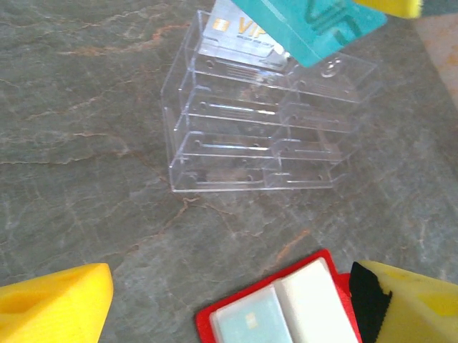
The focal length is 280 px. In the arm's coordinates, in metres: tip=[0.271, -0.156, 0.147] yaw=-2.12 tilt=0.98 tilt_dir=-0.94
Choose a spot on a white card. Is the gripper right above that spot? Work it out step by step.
White card: at (240, 32)
Going straight down, the gripper lands at: (140, 288)
Gap right in the picture: about 0.033 m
Gap up in the picture: about 0.177 m
Picture right, in the arm's axes = (cos(yaw), sin(yaw)) = (cos(-2.12), sin(-2.12)) = (-0.522, -0.853)
Picture up, in the arm's axes = (-sin(yaw), cos(yaw)) = (0.853, -0.522)
Move = gap right * picture right + gap up * picture up = 0.033 * (-0.522, -0.853) + 0.177 * (0.853, -0.522) = (0.134, -0.121) m
New position = tip + move = (0.271, -0.156) + (0.134, -0.121) = (0.405, -0.277) m
Distance to move = sqrt(0.134^2 + (-0.121)^2) = 0.181 m
Lined up (within 0.02 m)? 0.181 >= 0.02, so no
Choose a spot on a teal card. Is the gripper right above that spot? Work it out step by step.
Teal card: at (315, 21)
Going straight down, the gripper lands at: (140, 288)
Gap right in the picture: about 0.053 m
Gap up in the picture: about 0.141 m
Picture right, in the arm's axes = (cos(yaw), sin(yaw)) = (cos(-2.12), sin(-2.12)) = (-0.522, -0.853)
Picture up, in the arm's axes = (-sin(yaw), cos(yaw)) = (0.853, -0.522)
Move = gap right * picture right + gap up * picture up = 0.053 * (-0.522, -0.853) + 0.141 * (0.853, -0.522) = (0.093, -0.119) m
New position = tip + move = (0.271, -0.156) + (0.093, -0.119) = (0.364, -0.275) m
Distance to move = sqrt(0.093^2 + (-0.119)^2) = 0.151 m
Lined up (within 0.02 m)? 0.151 >= 0.02, so no
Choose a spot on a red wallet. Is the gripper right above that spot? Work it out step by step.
Red wallet: at (206, 320)
Going straight down, the gripper lands at: (140, 288)
Gap right in the picture: about 0.051 m
Gap up in the picture: about -0.023 m
Picture right, in the arm's axes = (cos(yaw), sin(yaw)) = (cos(-2.12), sin(-2.12)) = (-0.522, -0.853)
Picture up, in the arm's axes = (-sin(yaw), cos(yaw)) = (0.853, -0.522)
Move = gap right * picture right + gap up * picture up = 0.051 * (-0.522, -0.853) + (-0.023) * (0.853, -0.522) = (-0.046, -0.031) m
New position = tip + move = (0.271, -0.156) + (-0.046, -0.031) = (0.225, -0.187) m
Distance to move = sqrt((-0.046)^2 + (-0.031)^2) = 0.055 m
Lined up (within 0.02 m)? 0.055 >= 0.02, so no
